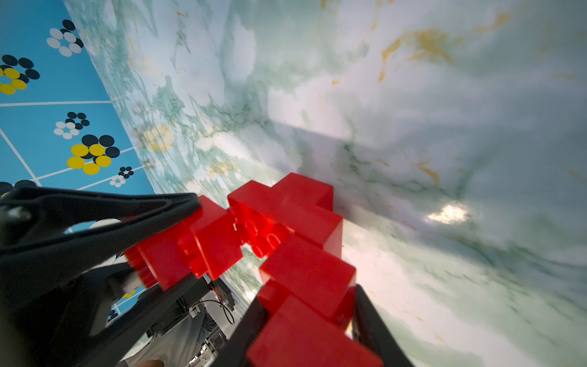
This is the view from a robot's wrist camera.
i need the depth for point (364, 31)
about 7.5 cm

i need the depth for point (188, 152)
about 24.3 cm

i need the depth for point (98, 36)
about 31.2 cm

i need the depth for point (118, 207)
about 10.6 cm

